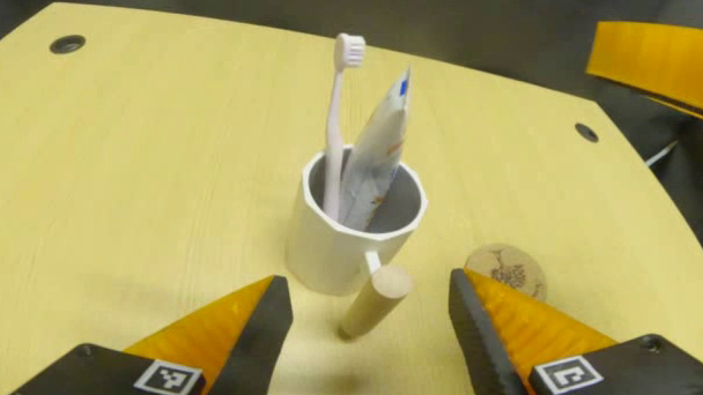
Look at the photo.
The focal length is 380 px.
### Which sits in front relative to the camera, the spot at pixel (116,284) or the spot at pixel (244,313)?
That's the spot at pixel (244,313).

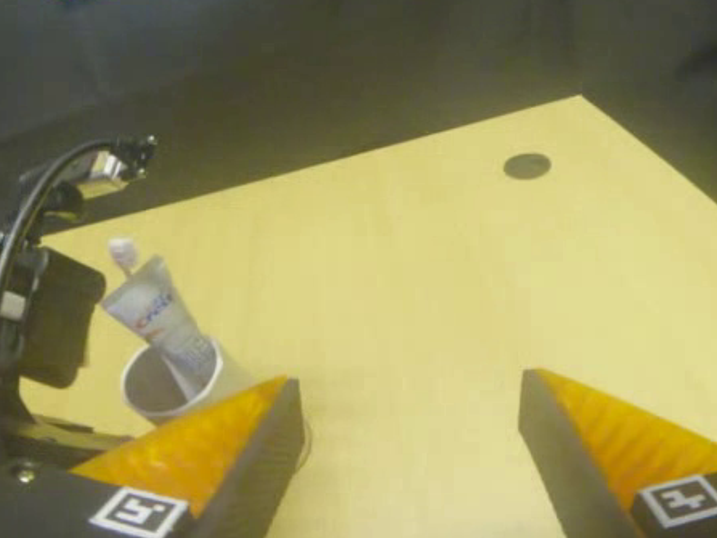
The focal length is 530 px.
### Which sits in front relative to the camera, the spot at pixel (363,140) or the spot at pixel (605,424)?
That's the spot at pixel (605,424).

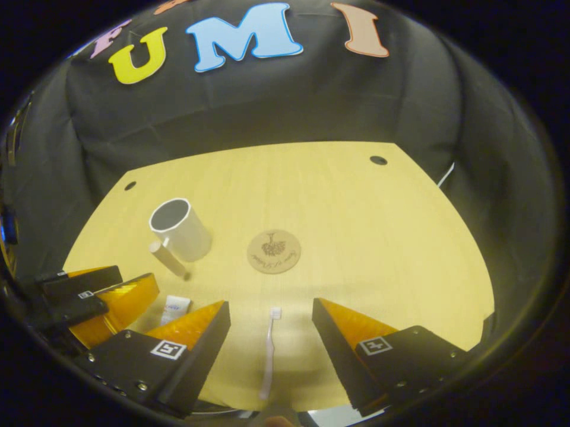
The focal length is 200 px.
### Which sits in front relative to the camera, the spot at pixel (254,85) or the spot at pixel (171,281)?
That's the spot at pixel (171,281).

